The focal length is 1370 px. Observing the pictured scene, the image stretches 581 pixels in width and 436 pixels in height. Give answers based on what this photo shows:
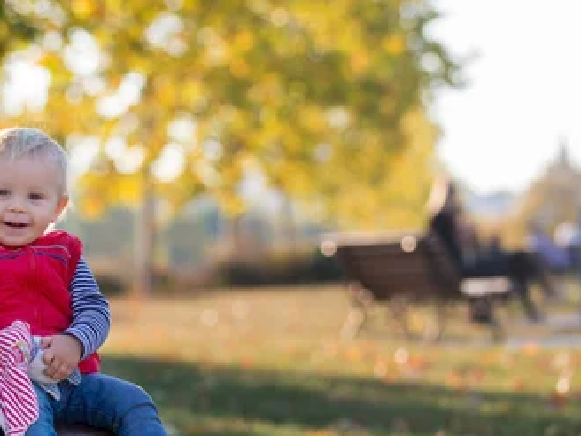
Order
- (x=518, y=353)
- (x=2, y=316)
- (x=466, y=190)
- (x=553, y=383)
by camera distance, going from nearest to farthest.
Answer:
(x=2, y=316), (x=553, y=383), (x=518, y=353), (x=466, y=190)

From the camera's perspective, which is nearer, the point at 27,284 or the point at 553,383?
the point at 27,284

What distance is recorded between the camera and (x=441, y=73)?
28.3 metres

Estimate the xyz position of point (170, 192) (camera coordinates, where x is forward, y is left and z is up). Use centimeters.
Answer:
(3116, 273, 59)

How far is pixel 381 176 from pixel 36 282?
31.2m

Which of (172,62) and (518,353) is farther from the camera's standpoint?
(172,62)

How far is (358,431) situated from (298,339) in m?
7.00

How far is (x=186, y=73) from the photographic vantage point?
2676 centimetres

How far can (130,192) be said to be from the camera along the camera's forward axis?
29.1 metres

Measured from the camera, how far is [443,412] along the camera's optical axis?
8126 mm

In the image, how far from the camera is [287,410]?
8.33m

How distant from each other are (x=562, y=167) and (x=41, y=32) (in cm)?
4663

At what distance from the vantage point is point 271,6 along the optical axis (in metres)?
25.7

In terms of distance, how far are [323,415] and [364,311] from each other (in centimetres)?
678

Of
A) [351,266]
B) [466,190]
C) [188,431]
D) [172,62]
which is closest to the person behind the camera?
[188,431]

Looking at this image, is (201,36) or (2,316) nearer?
(2,316)

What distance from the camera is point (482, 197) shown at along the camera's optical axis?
66.5 meters

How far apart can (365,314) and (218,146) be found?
1549 centimetres

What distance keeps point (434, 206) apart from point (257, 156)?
15.4m

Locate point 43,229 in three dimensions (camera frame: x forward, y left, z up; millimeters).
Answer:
(3677, 669, -31)

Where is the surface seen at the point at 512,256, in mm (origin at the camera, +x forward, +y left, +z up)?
(16642, -2689, -462)

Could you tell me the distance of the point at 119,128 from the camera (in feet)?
91.9

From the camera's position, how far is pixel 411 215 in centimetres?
4951
